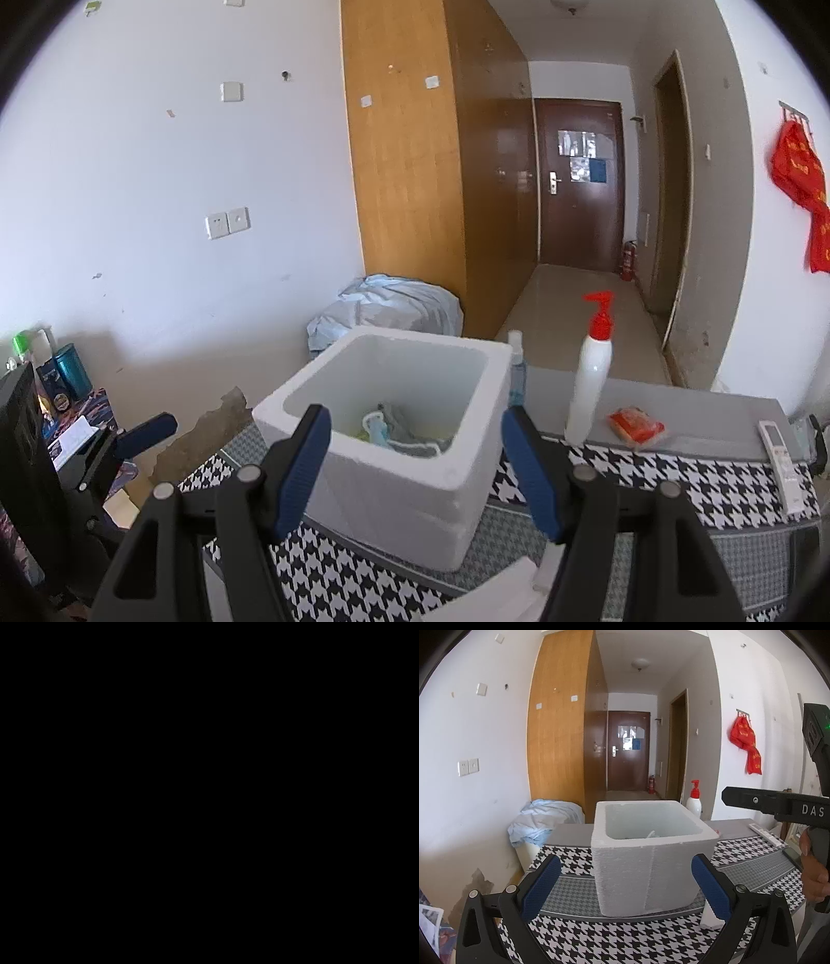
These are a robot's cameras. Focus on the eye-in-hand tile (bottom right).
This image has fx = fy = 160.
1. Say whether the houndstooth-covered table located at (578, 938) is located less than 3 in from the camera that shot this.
no
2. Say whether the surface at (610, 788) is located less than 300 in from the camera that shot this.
yes
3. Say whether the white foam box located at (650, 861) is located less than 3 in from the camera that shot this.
no
